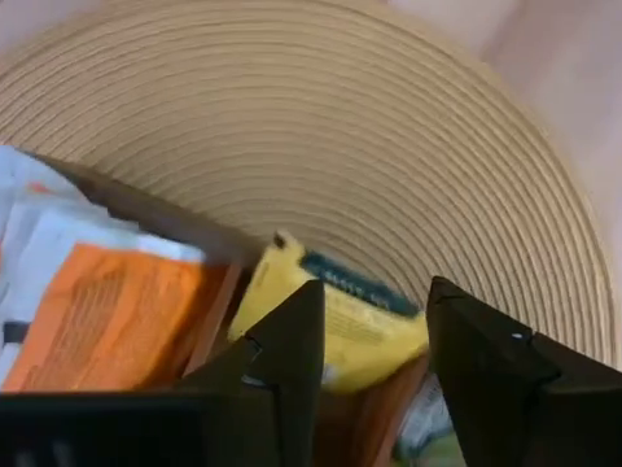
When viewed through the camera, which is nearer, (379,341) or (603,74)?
(379,341)

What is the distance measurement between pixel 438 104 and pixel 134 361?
0.174 meters

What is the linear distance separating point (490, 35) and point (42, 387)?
0.240 m

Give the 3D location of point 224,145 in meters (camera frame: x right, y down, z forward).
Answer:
(-0.039, -0.040, 0.199)

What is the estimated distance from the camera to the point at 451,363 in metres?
0.086

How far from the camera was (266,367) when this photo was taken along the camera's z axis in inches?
2.55

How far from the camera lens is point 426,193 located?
0.207 meters

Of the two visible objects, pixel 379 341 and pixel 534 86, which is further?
pixel 534 86

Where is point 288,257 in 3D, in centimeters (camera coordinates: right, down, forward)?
(-0.8, 0.9, 16.3)

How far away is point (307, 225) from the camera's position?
202mm

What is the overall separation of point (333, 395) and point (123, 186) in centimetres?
13.1

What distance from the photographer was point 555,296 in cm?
21.3

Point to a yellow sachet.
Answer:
(334, 330)

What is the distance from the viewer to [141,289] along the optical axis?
0.144 m

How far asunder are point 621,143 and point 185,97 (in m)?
0.226

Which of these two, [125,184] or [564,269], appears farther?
[564,269]

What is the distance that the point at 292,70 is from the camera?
20.0 centimetres

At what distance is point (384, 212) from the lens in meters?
0.206
